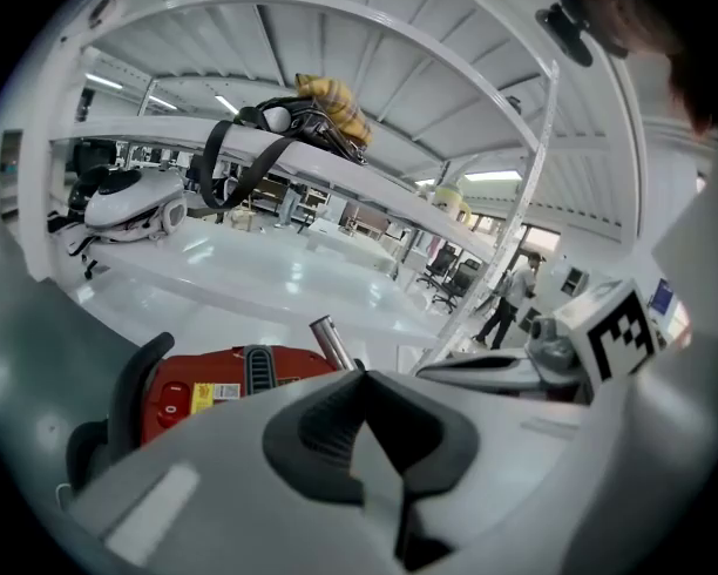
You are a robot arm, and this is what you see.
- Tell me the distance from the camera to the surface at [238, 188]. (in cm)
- About 25.9 cm
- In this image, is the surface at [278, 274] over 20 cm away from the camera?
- Yes
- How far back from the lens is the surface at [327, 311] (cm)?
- About 51.4 cm
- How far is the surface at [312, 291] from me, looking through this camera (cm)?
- About 58.4 cm
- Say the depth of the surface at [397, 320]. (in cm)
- About 62.0 cm
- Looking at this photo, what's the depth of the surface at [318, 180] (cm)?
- About 79.8 cm
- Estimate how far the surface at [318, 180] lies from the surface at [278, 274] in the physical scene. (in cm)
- About 54.1 cm
